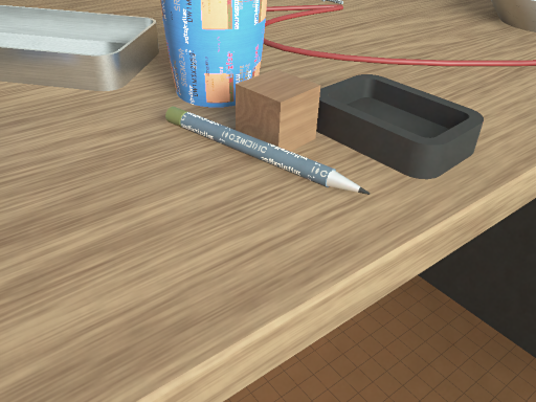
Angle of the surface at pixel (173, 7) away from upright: 3°
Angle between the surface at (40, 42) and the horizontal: 0°
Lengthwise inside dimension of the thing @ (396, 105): 8 centimetres
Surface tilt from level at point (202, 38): 86°
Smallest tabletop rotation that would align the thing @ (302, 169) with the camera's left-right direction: 37°
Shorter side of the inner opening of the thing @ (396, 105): 5 centimetres
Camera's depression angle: 35°
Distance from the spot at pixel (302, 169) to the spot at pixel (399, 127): 8 centimetres
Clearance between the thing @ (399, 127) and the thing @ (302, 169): 4 centimetres
